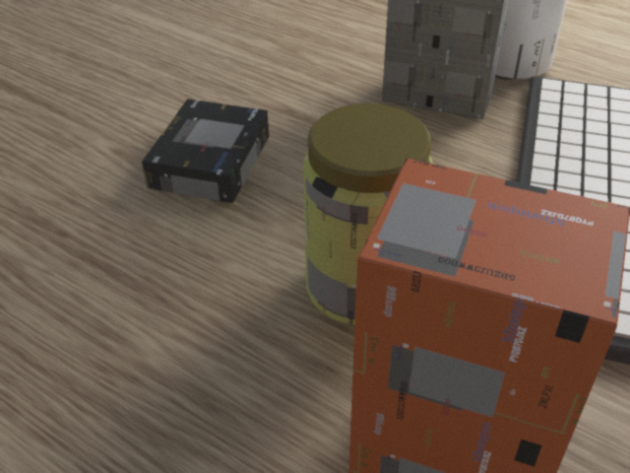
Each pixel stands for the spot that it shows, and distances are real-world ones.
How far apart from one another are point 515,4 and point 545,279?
0.43 metres

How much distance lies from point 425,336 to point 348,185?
12.4 cm

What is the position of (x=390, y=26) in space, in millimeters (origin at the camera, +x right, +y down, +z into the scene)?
(62, -172, 605)

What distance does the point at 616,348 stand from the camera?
1.427ft

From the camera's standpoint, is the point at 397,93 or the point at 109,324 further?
the point at 397,93

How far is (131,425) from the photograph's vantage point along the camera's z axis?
41.4 cm

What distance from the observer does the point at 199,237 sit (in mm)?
527

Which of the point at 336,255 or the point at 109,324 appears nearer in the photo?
the point at 336,255

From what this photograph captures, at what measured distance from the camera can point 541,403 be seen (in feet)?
0.94

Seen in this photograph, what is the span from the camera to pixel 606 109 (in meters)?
0.62

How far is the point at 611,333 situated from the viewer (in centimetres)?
25.2

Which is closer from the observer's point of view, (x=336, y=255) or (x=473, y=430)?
(x=473, y=430)

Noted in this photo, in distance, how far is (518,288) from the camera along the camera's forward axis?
0.856 feet

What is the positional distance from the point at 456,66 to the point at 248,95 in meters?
0.19

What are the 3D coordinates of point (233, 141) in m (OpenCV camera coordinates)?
(-0.062, -0.073, 0.566)

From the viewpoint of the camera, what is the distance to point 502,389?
291 millimetres

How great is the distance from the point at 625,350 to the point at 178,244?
11.76 inches
